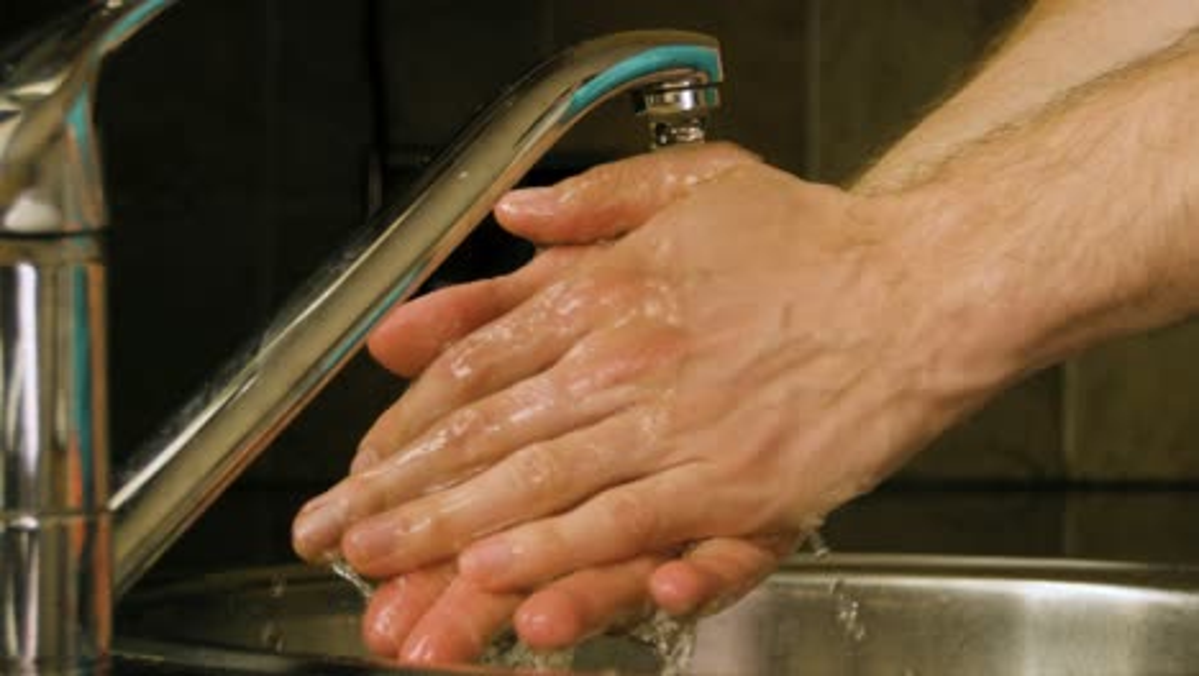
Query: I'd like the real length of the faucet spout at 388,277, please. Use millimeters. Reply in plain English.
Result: At its longest, the faucet spout at 388,277 measures roughly 205 millimetres.
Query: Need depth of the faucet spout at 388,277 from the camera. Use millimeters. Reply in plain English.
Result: From where the picture was taken, the faucet spout at 388,277 is about 929 millimetres away.
